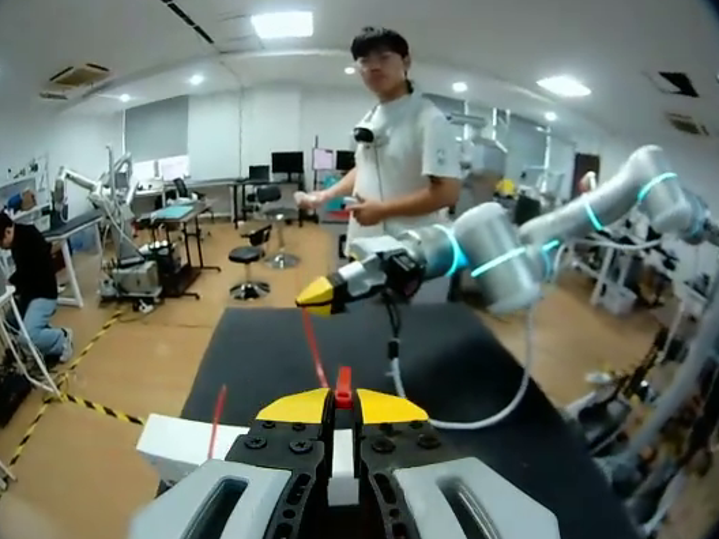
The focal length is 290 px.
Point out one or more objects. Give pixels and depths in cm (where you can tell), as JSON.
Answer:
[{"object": "red strap", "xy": [315, 351]}, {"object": "black tabletop", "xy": [450, 366], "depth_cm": 56.4}]

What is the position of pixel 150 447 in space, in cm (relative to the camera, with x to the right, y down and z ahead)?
(-23.3, 20.3, 21.4)

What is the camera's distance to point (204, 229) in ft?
13.39

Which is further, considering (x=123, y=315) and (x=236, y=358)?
(x=123, y=315)

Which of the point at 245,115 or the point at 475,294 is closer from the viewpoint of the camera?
the point at 475,294

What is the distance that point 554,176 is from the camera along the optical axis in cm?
455.5

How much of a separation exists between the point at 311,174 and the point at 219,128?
186.6 centimetres

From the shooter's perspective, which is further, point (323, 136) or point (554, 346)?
point (323, 136)

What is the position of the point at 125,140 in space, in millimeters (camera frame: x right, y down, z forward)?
(-4540, -2532, 3840)

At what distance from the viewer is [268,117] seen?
13.713ft

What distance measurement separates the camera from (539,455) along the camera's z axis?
335 mm

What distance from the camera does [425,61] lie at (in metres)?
3.04

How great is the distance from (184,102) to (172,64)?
1673 millimetres

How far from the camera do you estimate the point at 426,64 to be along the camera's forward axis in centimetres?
310.9

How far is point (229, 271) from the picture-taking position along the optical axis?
2765 mm

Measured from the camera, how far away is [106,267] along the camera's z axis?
7.197ft

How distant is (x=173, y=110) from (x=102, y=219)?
3.29 m

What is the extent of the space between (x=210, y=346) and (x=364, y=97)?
481.4cm
